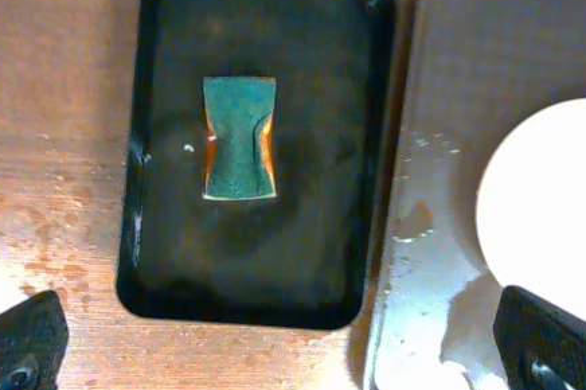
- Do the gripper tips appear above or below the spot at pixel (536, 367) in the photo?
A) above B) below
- A
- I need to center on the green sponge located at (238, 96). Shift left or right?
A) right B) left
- B
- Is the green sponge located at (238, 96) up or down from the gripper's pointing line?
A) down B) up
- A
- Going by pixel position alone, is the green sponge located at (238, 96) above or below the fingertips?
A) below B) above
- B
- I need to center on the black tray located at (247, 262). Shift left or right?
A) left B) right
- A
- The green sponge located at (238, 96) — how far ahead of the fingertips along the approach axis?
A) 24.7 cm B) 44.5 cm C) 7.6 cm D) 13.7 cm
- A
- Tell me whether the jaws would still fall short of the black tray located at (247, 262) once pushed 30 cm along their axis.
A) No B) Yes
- A
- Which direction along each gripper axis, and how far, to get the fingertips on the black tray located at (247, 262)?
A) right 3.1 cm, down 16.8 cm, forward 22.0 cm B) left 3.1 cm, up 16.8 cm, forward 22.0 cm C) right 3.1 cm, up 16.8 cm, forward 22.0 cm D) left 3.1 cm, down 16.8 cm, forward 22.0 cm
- D
